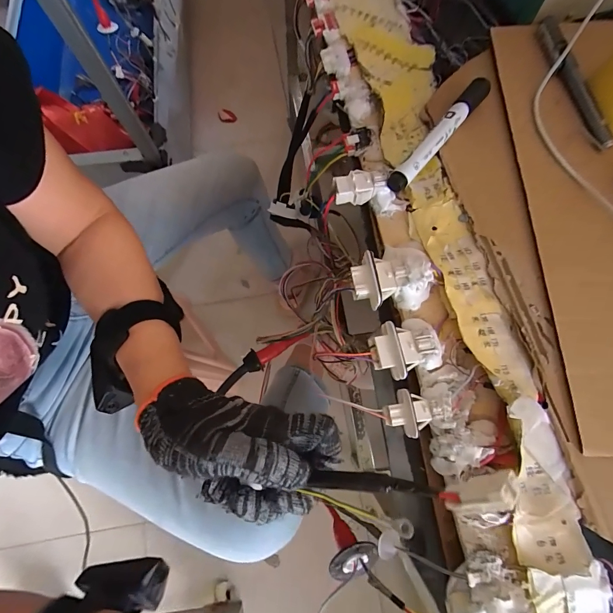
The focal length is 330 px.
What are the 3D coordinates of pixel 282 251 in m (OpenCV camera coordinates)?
(-0.061, -0.137, 0.825)

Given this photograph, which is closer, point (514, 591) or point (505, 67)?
point (514, 591)

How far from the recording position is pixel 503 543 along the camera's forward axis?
21.7 cm

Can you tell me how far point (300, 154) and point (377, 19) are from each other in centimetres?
15.0

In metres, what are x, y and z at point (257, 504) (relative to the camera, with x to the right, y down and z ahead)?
(-0.033, 0.133, 0.221)

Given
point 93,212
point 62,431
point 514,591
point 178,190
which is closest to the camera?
point 514,591

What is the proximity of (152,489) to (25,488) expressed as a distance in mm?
789

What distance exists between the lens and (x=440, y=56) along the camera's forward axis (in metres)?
0.32

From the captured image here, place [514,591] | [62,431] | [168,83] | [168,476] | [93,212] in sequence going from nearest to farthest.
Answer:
[514,591] < [93,212] < [168,476] < [62,431] < [168,83]

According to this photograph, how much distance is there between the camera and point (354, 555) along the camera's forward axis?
0.803ft

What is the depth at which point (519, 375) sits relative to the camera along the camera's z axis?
0.24 m

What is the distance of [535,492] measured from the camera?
22.1 cm

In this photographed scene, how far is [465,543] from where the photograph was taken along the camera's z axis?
8.55 inches

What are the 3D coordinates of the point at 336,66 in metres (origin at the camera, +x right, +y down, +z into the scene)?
(0.029, -0.232, 0.318)

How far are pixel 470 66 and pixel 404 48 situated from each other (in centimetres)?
6.4

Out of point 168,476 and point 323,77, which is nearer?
point 323,77

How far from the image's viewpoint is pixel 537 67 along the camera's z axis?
12.01 inches

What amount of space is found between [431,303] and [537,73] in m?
0.25

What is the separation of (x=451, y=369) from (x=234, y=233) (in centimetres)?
66.9

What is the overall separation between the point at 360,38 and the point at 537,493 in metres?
0.41

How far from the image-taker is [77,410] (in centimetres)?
42.8

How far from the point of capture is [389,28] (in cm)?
33.0

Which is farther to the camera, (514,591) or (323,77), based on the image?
(323,77)
